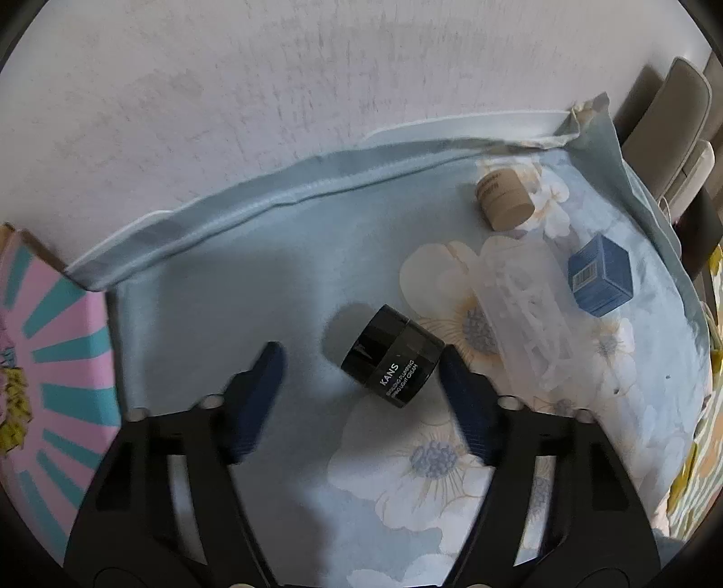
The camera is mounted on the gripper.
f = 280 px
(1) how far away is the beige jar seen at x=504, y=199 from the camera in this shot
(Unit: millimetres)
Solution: 154 mm.
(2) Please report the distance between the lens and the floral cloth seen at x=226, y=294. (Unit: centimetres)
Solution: 14.1 cm.
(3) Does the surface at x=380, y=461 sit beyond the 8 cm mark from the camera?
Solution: Yep.
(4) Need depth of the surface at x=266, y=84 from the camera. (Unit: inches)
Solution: 4.5 in.
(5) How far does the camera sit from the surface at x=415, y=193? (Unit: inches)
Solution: 6.9 in.
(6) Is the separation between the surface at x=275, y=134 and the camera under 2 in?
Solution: Nope.
